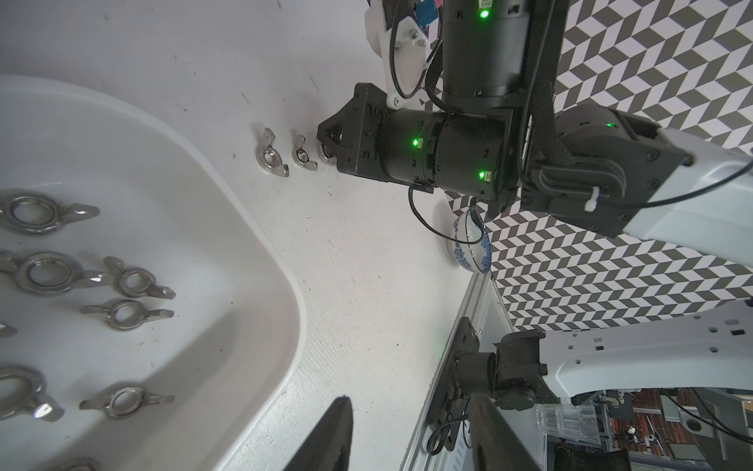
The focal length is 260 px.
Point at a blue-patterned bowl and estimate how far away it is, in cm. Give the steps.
Location: (471, 256)
Opposite edges: (453, 223), (489, 271)
Apparent span = sqrt((489 - 453)^2 + (271 - 223)^2) = 60 px
Actual span ≈ 10.7 cm
Distance from the camera = focal length * actual span / apparent span = 260 * 10.7 / 60 = 46.4 cm
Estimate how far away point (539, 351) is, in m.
0.336
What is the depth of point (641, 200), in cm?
16.7
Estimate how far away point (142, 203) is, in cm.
15.6
